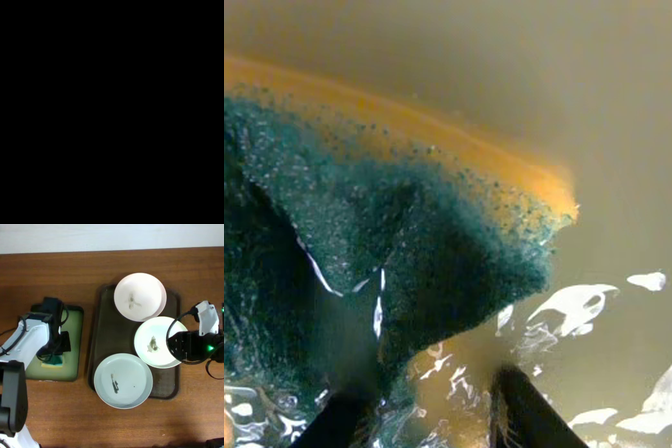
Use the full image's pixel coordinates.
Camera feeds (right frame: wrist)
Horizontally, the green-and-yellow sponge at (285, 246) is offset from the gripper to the left.
